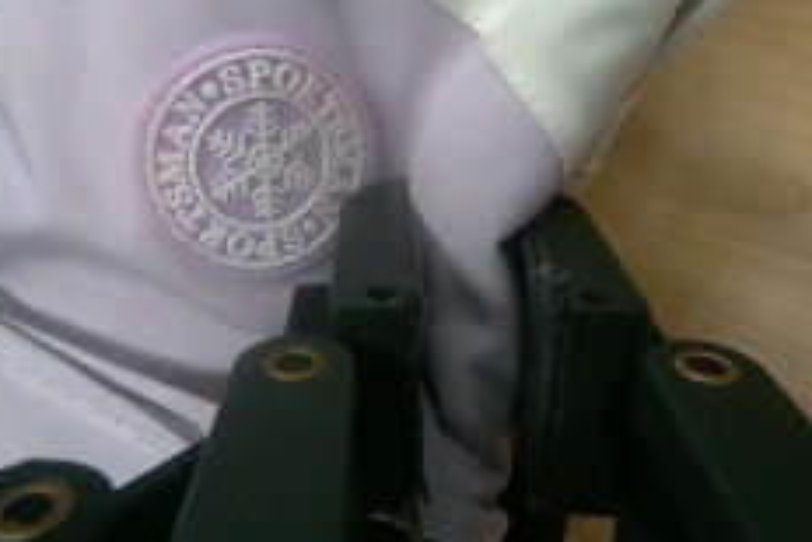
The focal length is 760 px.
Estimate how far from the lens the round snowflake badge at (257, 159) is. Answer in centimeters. about 8.7 cm
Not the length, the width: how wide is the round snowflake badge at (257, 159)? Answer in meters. about 0.023 m
